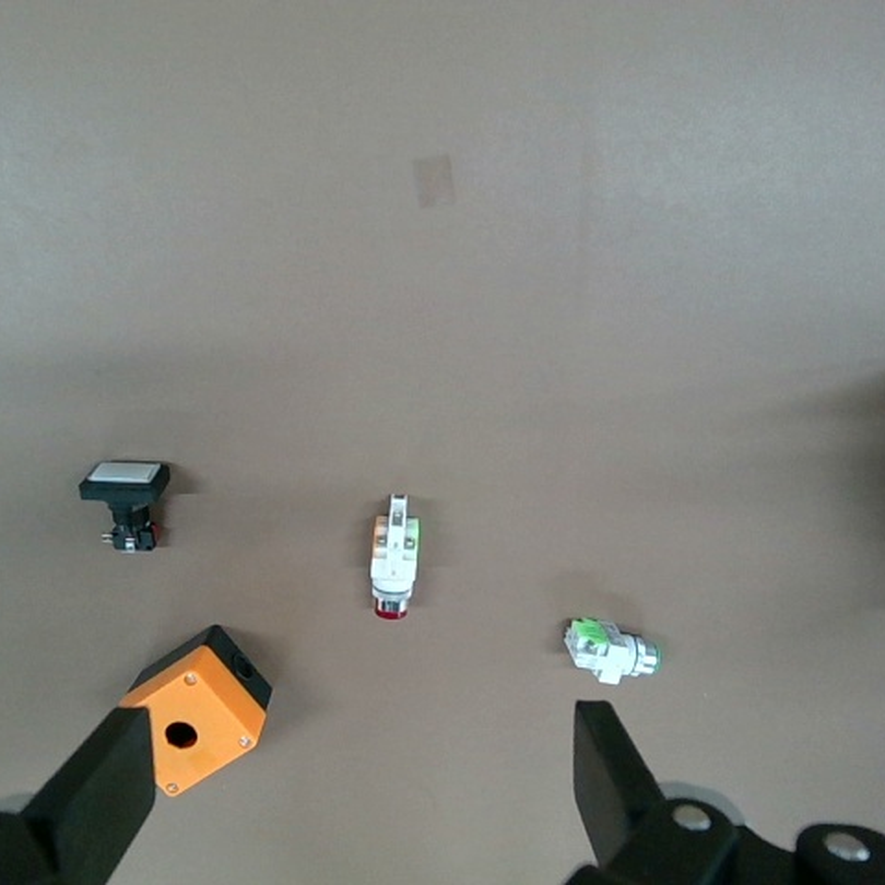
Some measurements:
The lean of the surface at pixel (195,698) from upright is 87 degrees.
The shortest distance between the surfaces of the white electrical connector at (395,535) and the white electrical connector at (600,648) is 4.7 inches.
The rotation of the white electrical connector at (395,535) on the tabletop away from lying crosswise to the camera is 89 degrees.
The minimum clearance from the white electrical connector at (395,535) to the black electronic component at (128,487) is 5.5 inches.
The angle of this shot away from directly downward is 15 degrees.
